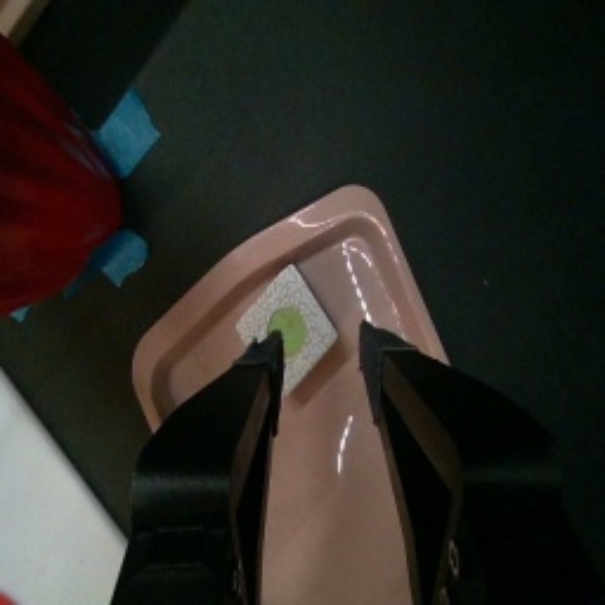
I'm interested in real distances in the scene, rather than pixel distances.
| distance from the spot at pixel (x=398, y=22) to the spot at pixel (x=561, y=239) | 12cm |
| farther from viewpoint the spot at pixel (x=150, y=109) vs the spot at pixel (x=8, y=272) | the spot at pixel (x=150, y=109) |
| range to the spot at pixel (x=107, y=202) | 17cm |
| the spot at pixel (x=353, y=50) depth (from camera) | 19cm |
